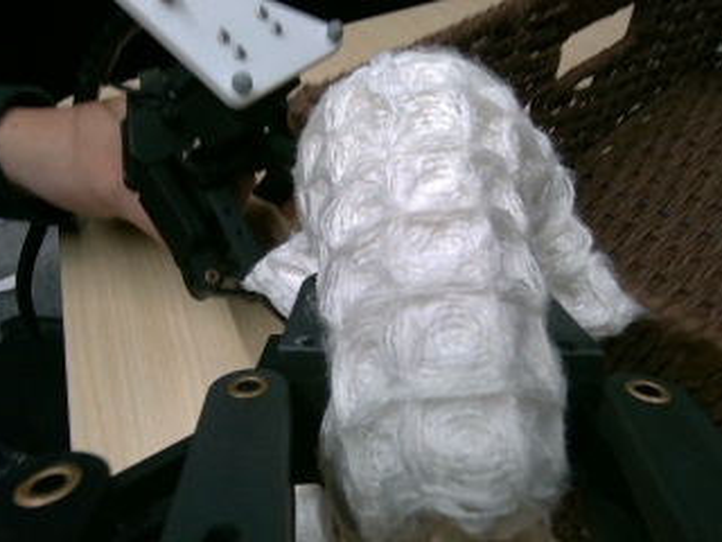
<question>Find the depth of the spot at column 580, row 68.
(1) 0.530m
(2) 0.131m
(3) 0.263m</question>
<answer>(3) 0.263m</answer>
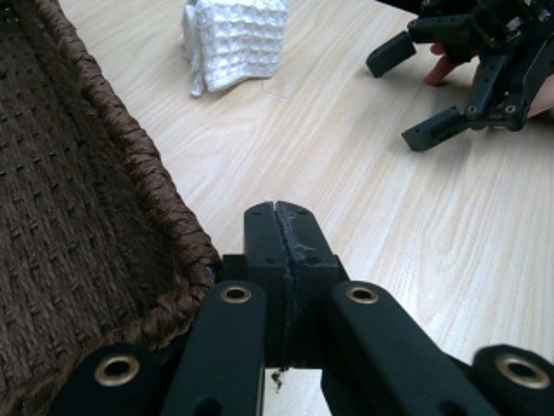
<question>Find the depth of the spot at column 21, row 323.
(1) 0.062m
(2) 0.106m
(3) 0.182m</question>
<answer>(3) 0.182m</answer>
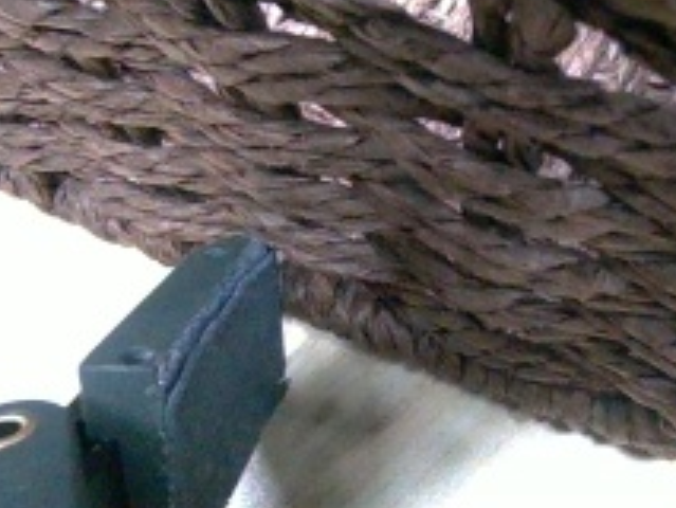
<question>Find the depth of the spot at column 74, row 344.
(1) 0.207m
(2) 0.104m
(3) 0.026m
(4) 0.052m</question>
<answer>(2) 0.104m</answer>
